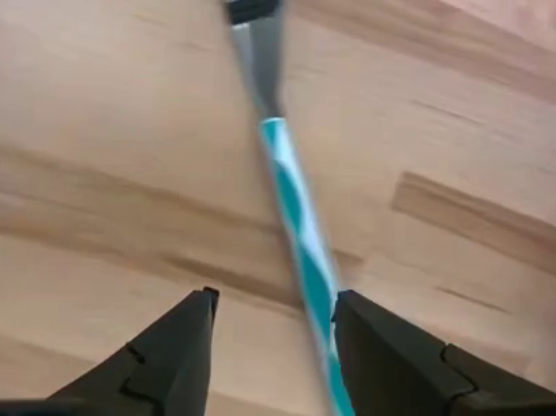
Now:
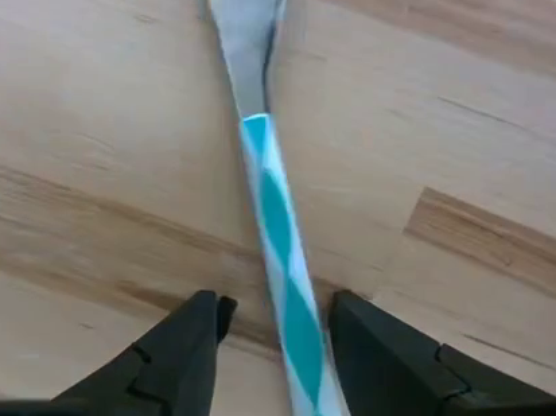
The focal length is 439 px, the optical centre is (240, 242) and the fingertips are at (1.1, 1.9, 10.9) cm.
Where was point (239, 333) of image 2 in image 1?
[265, 295]
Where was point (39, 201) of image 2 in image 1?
[98, 190]
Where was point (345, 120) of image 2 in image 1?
[341, 120]
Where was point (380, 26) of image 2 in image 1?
[367, 47]
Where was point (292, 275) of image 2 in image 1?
[307, 249]
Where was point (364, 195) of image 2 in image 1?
[357, 179]
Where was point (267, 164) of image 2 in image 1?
[280, 158]
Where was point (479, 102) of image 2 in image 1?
[445, 104]
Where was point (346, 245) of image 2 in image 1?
[345, 219]
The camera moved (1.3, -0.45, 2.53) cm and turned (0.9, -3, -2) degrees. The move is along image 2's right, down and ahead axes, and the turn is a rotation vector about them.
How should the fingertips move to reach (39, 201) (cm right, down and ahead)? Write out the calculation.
Match in image 1: (98, 190)
Lens distortion: small
Without the rotation = (98, 190) rotated by (-0.9, 3, 2) degrees = (125, 193)
Parallax in x = 125 - 39 = 86 px
Pixels from centre = 125 - 240 = -115 px
Depth = (focal length · move right - pixels from centre · move ahead) / parallax = (439 · 1.3 - (-115) · 2.53) / 86 = (570.7 - (-290.95)) / 86 = 861.65 / 86 = 10.0 cm
Right of the camera = (x - centre x) · depth / focal length = (39 - 240) · 10.0 / 439 = -4.6 cm
Down from the camera = (y - centre y) · depth / focal length = (201 - 242) · 10.0 / 439 = -0.9 cm
From the fingertips = (right, down, depth) - fingertips = (-4.6, -0.9, 10.0) - (1.1, 1.9, 10.9) = (-5.7, -2.8, -0.9) cm
Would the fingertips close on that exact spot? no
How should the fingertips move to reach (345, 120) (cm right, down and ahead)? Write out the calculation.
Match in image 1: (341, 120)
Lens distortion: small
Without the rotation = (341, 120) rotated by (-0.9, 3, 2) degrees = (369, 130)
Parallax in x = 369 - 345 = 24 px
Pixels from centre = 369 - 240 = 129 px
Depth = (focal length · move right - pixels from centre · move ahead) / parallax = (439 · 1.3 - 129 · 2.53) / 24 = (570.7 - 326.37) / 24 = 244.33 / 24 = 10.2 cm
Right of the camera = (x - centre x) · depth / focal length = (345 - 240) · 10.2 / 439 = 2.4 cm
Down from the camera = (y - centre y) · depth / focal length = (120 - 242) · 10.2 / 439 = -2.8 cm
From the fingertips = (right, down, depth) - fingertips = (2.4, -2.8, 10.2) - (1.1, 1.9, 10.9) = (1.3, -4.7, -0.7) cm
Would the fingertips close on that exact spot? no
